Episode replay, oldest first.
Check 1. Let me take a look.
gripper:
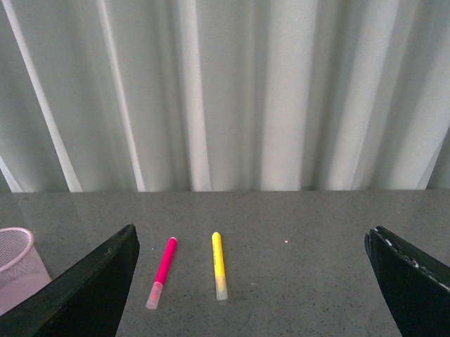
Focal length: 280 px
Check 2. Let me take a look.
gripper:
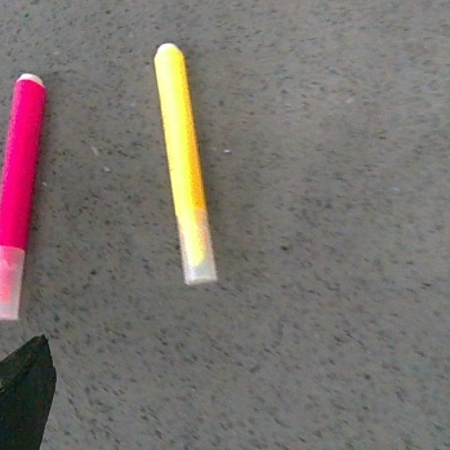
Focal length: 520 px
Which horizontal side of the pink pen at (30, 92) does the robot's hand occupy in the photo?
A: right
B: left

A

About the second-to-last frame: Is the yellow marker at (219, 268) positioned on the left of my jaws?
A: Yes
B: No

A

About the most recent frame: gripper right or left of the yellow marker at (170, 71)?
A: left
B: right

B

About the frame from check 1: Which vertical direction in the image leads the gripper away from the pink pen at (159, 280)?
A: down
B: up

B

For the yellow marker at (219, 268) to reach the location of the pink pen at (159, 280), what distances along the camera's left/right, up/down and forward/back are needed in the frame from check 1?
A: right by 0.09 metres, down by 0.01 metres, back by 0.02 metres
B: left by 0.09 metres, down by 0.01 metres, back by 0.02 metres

B

